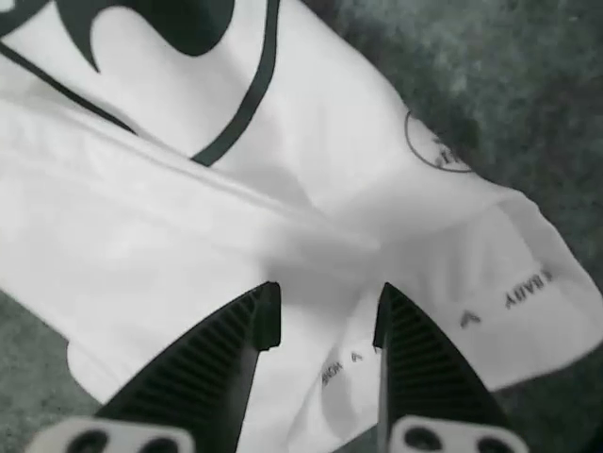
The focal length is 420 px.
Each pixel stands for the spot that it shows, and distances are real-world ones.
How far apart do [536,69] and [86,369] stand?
0.191 m

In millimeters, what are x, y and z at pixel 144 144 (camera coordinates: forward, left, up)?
(135, 53, 26)

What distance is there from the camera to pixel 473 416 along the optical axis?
0.264 feet

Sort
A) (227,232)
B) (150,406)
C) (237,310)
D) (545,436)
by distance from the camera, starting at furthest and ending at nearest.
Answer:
(545,436), (227,232), (237,310), (150,406)

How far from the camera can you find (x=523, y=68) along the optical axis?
0.425 feet

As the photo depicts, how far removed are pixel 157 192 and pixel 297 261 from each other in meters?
0.051

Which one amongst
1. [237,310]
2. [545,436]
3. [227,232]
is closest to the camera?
[237,310]

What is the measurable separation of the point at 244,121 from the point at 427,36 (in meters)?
0.060

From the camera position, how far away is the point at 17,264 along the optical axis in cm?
14.9

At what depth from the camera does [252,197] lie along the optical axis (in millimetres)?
134

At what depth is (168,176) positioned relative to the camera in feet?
0.452

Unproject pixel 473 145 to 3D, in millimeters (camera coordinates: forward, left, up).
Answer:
(138, -52, 26)

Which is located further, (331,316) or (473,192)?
(331,316)

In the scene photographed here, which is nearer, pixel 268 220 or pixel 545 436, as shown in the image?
pixel 268 220

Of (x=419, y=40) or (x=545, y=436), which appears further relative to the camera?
(x=545, y=436)

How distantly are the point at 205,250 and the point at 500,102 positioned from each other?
0.349 feet

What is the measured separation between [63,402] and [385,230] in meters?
0.149

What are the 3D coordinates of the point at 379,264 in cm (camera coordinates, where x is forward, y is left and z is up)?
(13.8, -2.2, -1.2)

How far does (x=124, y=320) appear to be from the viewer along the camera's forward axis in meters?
0.158

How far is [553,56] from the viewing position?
0.128 m

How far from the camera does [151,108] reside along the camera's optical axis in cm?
13.1

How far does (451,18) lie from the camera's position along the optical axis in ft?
0.408
